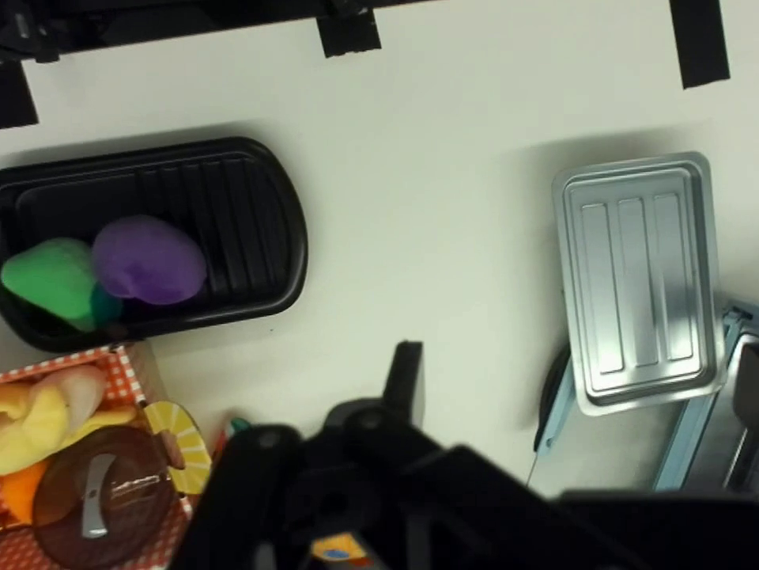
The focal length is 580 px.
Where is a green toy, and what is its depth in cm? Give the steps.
Location: (55, 278)
Edges: (34, 246), (84, 331)
Span in pixels = √((84 − 34)² + (331 − 246)²) = 99 px
True span ≈ 7.4 cm
Distance from the camera = focal length × true span ÷ span in pixels = 580 × 7.4 ÷ 99 = 43.4 cm
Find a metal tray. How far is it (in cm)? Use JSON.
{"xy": [640, 278], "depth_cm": 53.4}
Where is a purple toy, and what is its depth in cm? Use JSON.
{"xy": [148, 260], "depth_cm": 45.2}
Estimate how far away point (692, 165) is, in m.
0.517
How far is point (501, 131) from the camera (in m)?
0.538
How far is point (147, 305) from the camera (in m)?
0.501
